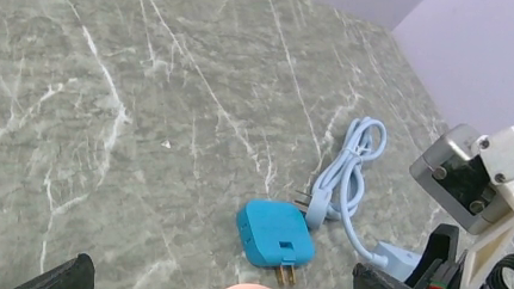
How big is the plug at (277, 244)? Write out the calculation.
True span ≈ 7.3 cm
Edges: (263, 201), (291, 284)
Span in the image = √((291 − 263)² + (284 − 201)²) = 88 px
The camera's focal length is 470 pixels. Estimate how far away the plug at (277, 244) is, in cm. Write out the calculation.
Depth = focal length × true span ÷ span in the image = 470 × 7.3 ÷ 88 = 39.0 cm
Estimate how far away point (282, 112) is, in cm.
51.7
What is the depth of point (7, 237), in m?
0.276
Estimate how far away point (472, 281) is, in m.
0.200
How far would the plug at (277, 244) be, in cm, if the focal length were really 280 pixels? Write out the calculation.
Depth = focal length × true span ÷ span in the image = 280 × 7.3 ÷ 88 = 23.2 cm
